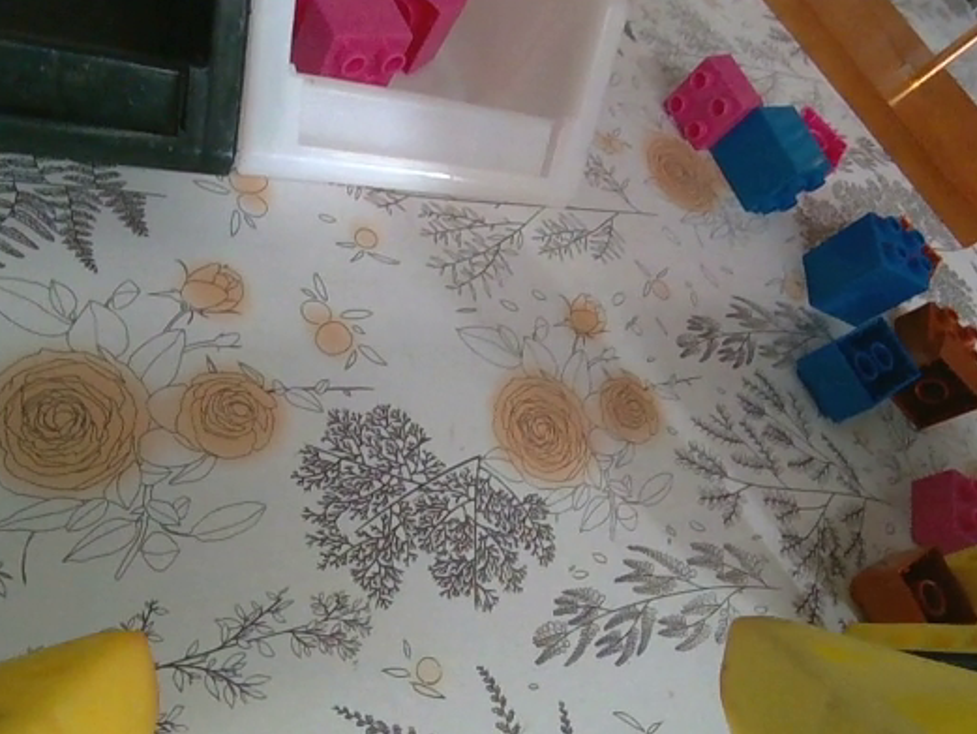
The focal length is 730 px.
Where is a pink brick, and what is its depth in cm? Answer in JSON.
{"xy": [957, 515], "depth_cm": 30.2}
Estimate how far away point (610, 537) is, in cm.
24.4
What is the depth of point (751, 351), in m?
0.317
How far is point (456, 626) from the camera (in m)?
0.209
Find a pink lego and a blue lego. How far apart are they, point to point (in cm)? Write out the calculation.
Pink lego: pixel (715, 96), depth ≈ 34.3 cm
Blue lego: pixel (769, 158), depth ≈ 34.4 cm
Difference in the image plane ≈ 3.9 cm
Depth difference = 34.4 − 34.3 = 0.1 cm
Total distance = √(difference in the image plane² + depth difference²) = √(3.9² + 0.1²) = 3.9 cm
